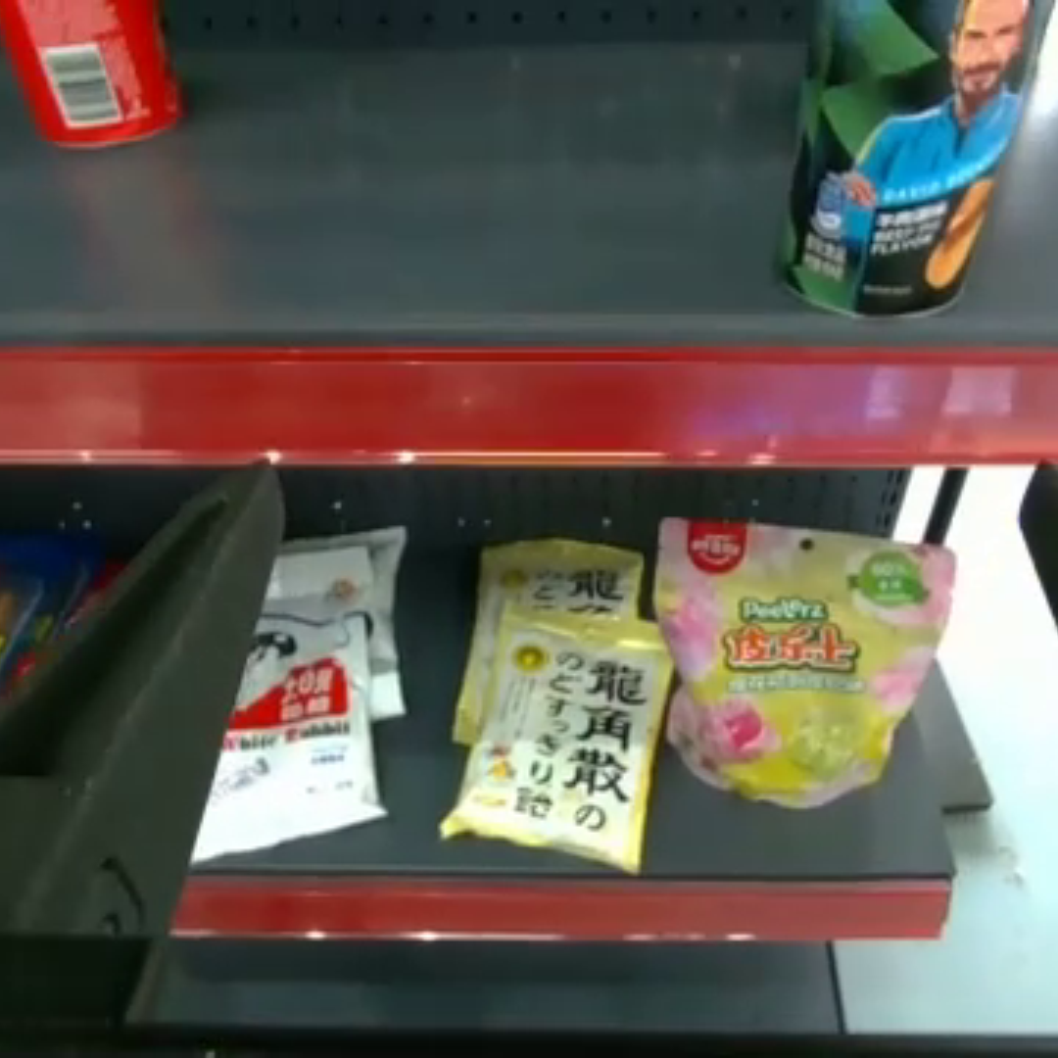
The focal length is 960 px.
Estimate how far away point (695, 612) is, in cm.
58.6
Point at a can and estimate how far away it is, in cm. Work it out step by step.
Position in the image: (918, 72)
Endpoints: (801, 120), (998, 169)
Size in pixels = √((998 − 801)² + (169 − 120)²) = 203 px
True size ≈ 6.0 cm
Depth = focal length × true size / size in pixels = 960 × 6.0 / 203 = 28.4 cm
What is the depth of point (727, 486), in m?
0.778
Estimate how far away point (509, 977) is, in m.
0.970
